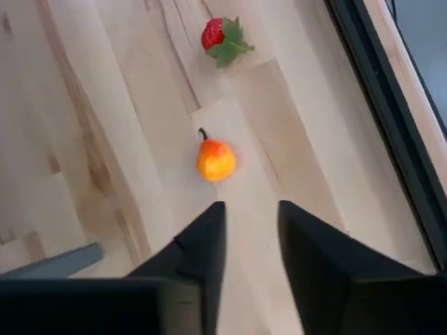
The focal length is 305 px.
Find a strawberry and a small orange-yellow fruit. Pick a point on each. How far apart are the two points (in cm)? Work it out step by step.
Strawberry: pixel (214, 34), depth ≈ 23.2 cm
Small orange-yellow fruit: pixel (214, 161), depth ≈ 23.5 cm
Gap across the image ≈ 9.7 cm
Depth gap = 23.5 − 23.2 = 0.3 cm
Total distance = √(gap across the image² + depth gap²) = √(9.7² + 0.3²) = 9.7 cm
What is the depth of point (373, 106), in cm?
24.0
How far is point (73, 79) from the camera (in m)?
0.28
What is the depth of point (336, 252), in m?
0.07
